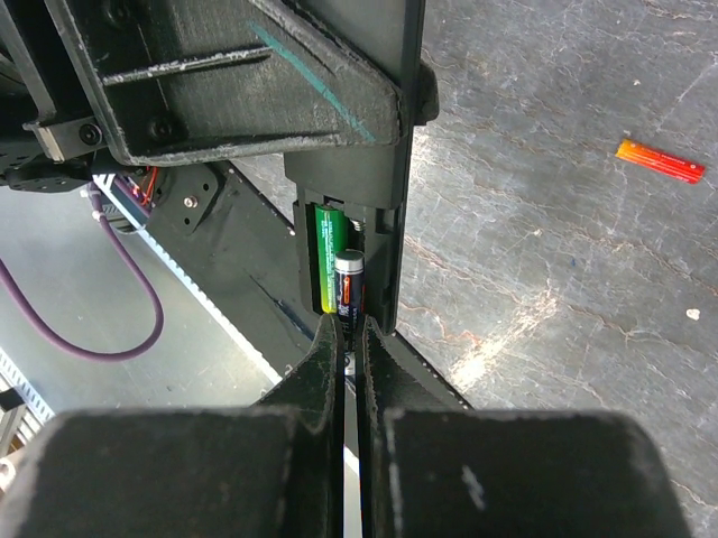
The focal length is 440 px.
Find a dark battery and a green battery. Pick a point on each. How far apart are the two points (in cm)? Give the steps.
Dark battery: pixel (348, 260), depth ≈ 13.2 cm
Green battery: pixel (332, 224), depth ≈ 13.3 cm
Gap across the image ≈ 1.2 cm
Depth gap = 13.3 − 13.2 = 0.1 cm
Total distance = √(gap across the image² + depth gap²) = √(1.2² + 0.1²) = 1.2 cm
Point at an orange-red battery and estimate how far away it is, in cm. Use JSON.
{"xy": [632, 151], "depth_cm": 23.9}
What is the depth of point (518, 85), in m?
0.262
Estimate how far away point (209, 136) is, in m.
0.126
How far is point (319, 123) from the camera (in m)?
0.106
